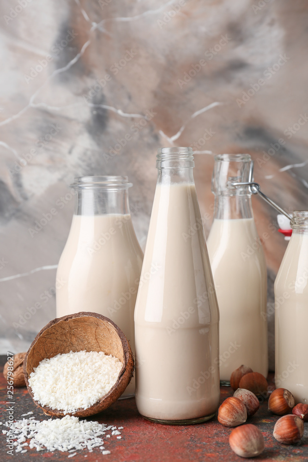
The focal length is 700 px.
So how long's the bottle mouth at column 101, row 181?
1. 2.8 centimeters 2. 19.9 centimeters 3. 5.4 centimeters 4. 10.3 centimeters
Answer: 3
The coconut half shell at column 81, row 341 width?
1. 14.5 centimeters 2. 8.8 centimeters
Answer: 2
Give me the longest visible dimension of the shredded coconut in shell at column 74, row 379.
1. 7.3 centimeters 2. 3.5 centimeters
Answer: 1
For a two-finger grasp, how wide is the tall glass bottle of milk at column 177, row 304?
1. 1.9 centimeters 2. 3.5 centimeters 3. 6.2 centimeters 4. 1.1 centimeters
Answer: 3
How wide does the hand have to open to take the hazelnut at column 246, row 441? I need it in cm.
Answer: 2.4 centimeters
